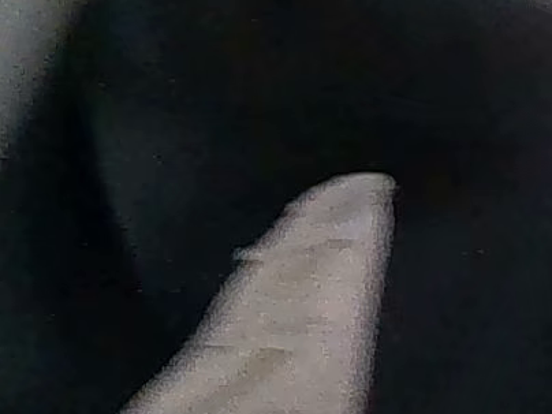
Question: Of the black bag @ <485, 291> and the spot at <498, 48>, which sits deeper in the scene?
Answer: the spot at <498, 48>

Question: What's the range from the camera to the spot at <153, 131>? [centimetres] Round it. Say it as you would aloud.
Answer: thirty centimetres

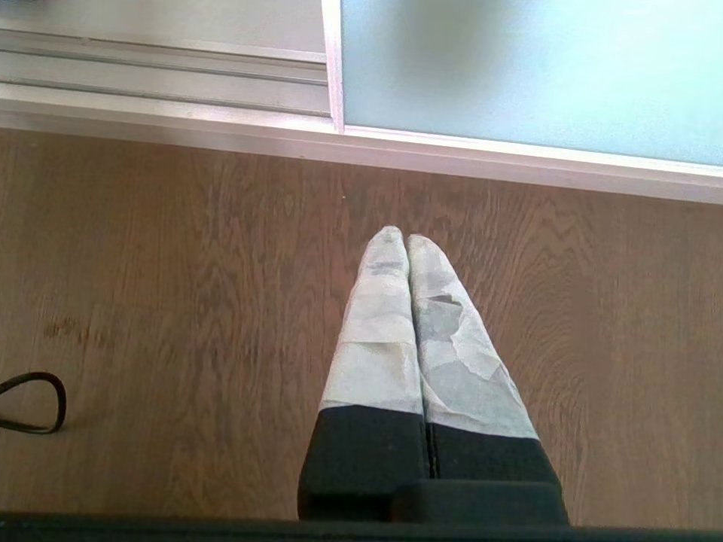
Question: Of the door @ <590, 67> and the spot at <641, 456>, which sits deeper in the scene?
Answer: the spot at <641, 456>

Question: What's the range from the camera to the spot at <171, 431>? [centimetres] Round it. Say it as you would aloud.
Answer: sixty-one centimetres

